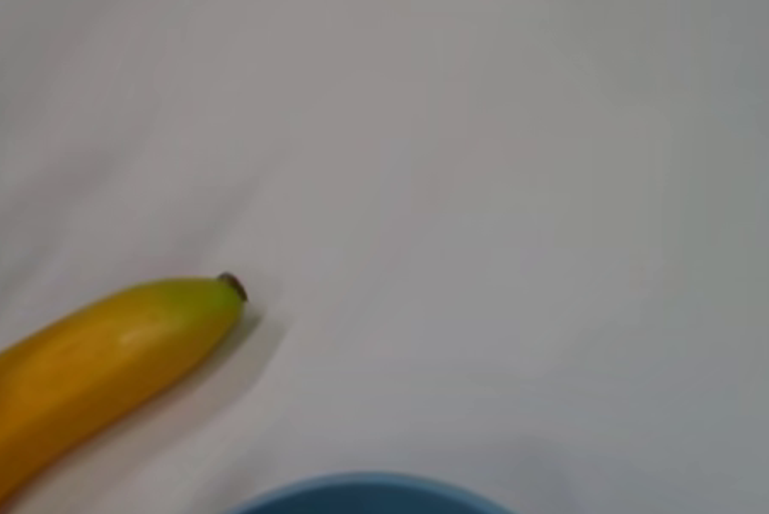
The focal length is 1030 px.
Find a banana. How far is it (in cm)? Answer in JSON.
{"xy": [82, 373], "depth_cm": 36.0}
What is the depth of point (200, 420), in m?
0.378
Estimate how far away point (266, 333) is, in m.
0.391
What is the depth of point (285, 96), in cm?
45.4
